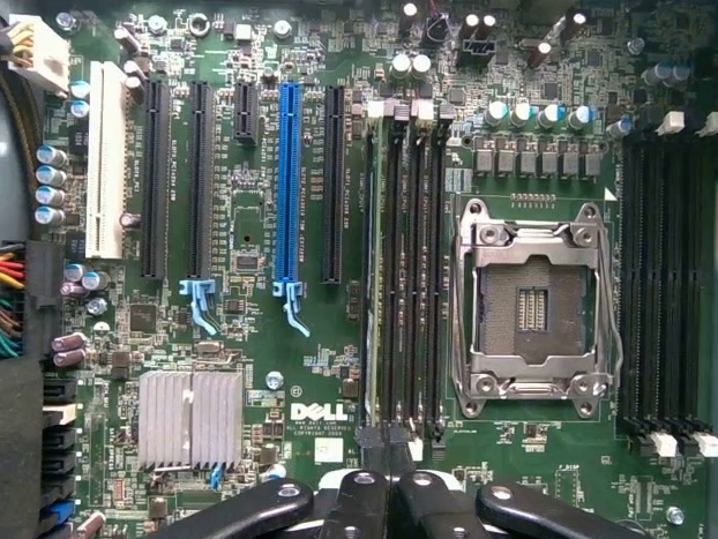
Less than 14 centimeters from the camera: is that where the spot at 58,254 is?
no

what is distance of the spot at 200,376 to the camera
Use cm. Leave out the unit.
21

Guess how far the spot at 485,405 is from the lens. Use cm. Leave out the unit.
22

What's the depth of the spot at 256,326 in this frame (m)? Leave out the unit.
0.21

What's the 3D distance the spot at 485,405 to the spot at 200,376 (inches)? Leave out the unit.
5

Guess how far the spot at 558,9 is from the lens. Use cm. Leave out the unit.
21

